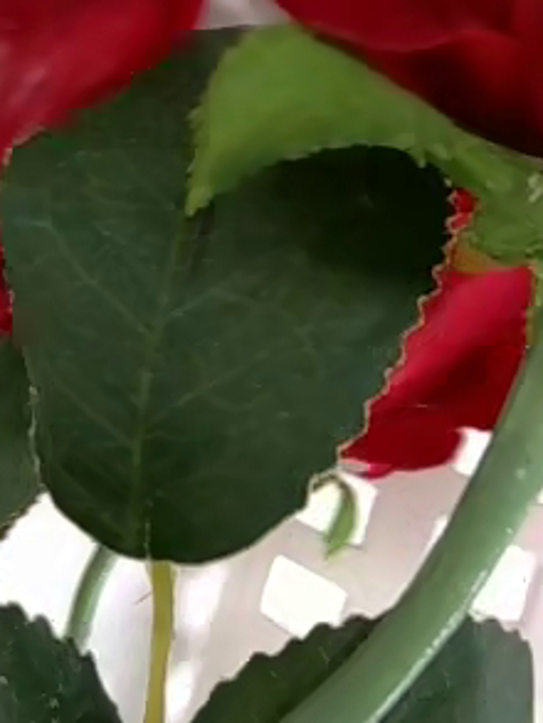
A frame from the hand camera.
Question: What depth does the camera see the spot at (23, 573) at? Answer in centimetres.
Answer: 20.3 cm

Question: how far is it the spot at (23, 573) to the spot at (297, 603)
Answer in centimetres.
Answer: 6.4 cm

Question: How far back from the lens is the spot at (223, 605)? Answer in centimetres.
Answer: 23.9 cm

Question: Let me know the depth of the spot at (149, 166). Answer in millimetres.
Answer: 88 mm

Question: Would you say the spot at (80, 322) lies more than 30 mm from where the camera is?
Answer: yes

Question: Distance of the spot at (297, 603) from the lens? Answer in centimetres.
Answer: 22.7 cm

